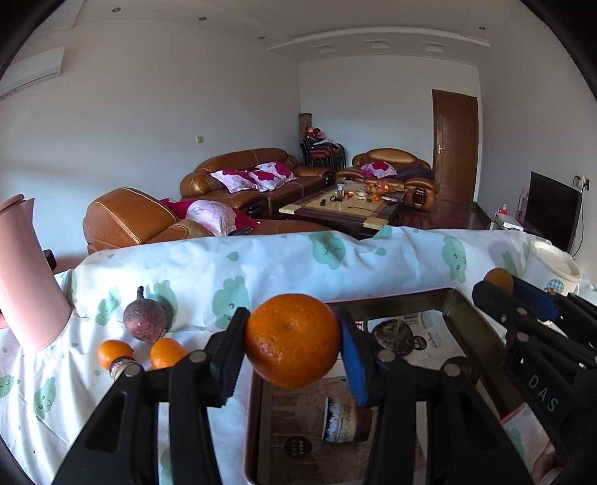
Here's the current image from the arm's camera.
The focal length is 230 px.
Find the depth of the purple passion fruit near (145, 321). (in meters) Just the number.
0.192
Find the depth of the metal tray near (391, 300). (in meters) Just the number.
0.198
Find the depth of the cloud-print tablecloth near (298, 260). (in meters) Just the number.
0.253
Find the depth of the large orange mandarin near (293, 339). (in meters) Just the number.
0.091
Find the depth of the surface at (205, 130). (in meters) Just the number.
2.414
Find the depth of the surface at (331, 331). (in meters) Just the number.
0.098
